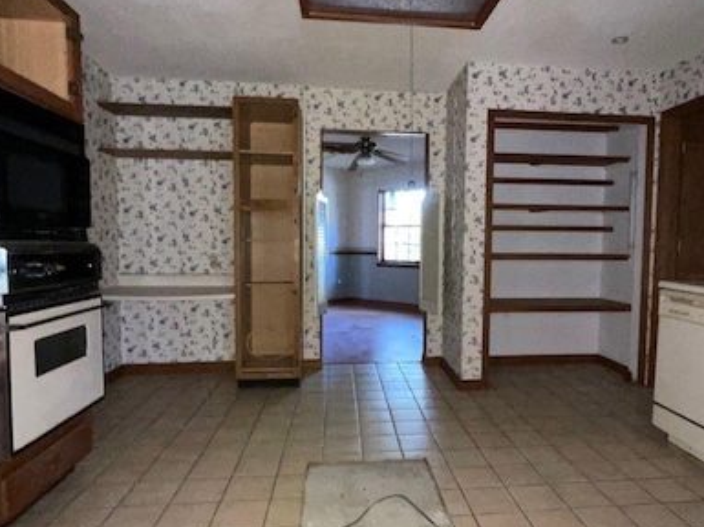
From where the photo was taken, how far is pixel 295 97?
393cm

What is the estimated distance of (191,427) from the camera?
114 inches

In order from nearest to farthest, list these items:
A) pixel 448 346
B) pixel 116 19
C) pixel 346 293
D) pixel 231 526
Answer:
1. pixel 231 526
2. pixel 116 19
3. pixel 448 346
4. pixel 346 293

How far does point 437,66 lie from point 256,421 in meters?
2.91

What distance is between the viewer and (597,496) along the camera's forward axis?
1912 millimetres

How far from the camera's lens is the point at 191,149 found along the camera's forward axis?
3.99 meters

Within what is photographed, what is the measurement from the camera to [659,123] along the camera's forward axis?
334 cm

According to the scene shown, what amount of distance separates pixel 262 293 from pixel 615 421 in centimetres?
277

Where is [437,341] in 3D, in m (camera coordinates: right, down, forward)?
(0.84, 0.73, 4.15)

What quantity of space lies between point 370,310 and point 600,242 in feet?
12.9

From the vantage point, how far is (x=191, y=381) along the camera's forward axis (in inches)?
152

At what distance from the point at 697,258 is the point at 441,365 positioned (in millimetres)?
2249

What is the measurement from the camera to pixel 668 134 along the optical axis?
10.6ft

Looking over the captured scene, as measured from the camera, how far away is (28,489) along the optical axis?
1.88m

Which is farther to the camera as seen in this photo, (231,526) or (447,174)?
(447,174)

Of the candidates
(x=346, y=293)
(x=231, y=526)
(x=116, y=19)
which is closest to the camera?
(x=231, y=526)

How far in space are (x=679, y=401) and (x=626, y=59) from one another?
2.45 meters

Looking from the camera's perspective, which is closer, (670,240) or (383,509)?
(383,509)

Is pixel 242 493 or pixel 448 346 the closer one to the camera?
pixel 242 493

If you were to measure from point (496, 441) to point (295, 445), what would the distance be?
1.16 metres

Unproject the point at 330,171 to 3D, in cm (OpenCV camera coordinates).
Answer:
(-29, -155, 768)

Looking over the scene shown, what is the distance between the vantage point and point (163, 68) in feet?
12.4

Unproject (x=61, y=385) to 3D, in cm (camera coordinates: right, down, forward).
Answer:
(-121, 52, 204)
